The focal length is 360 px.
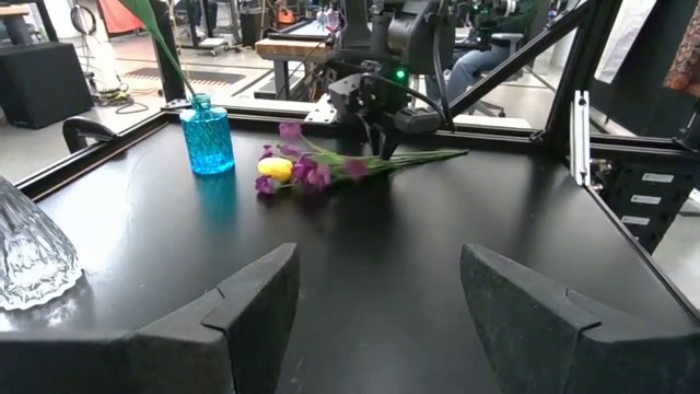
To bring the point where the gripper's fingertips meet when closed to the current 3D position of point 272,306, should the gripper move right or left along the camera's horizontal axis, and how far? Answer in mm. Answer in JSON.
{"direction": "left", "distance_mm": 28}

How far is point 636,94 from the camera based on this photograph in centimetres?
284.0

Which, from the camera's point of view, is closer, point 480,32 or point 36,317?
point 36,317

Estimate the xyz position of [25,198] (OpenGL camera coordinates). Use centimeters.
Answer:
(-27.7, 0.2, -29.8)

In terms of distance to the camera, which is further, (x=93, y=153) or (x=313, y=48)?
(x=313, y=48)

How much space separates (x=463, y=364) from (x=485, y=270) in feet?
0.727

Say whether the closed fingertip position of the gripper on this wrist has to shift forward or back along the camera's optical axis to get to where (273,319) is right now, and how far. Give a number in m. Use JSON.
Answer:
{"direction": "back", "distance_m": 0.030}

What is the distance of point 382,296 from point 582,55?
0.495m

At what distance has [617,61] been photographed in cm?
295.0

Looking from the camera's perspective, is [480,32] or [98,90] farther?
[98,90]

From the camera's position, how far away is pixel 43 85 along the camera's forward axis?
2.855 m

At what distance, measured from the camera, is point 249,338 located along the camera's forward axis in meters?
0.066

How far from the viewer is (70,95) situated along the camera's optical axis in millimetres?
3102

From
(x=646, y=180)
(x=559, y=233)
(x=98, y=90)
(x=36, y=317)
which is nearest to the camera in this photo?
(x=36, y=317)

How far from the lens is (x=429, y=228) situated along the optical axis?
16.65 inches

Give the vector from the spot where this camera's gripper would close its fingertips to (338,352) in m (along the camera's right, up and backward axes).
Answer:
(-0.021, -0.101, -0.170)

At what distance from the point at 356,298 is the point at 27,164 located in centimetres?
297.5

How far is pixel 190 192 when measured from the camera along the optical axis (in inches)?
18.79

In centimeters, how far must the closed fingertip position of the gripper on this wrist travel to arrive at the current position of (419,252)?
28.5

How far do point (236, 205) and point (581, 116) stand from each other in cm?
53.5

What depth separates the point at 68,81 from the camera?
120.60 inches

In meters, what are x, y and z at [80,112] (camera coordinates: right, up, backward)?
(-2.495, 0.810, -3.219)

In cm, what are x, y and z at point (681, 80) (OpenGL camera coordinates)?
(233.2, 84.9, -248.5)

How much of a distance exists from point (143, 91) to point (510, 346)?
14.740 feet

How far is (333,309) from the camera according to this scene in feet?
1.038

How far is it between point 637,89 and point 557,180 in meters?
3.154

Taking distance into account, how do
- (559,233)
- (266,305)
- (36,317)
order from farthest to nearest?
(559,233)
(36,317)
(266,305)
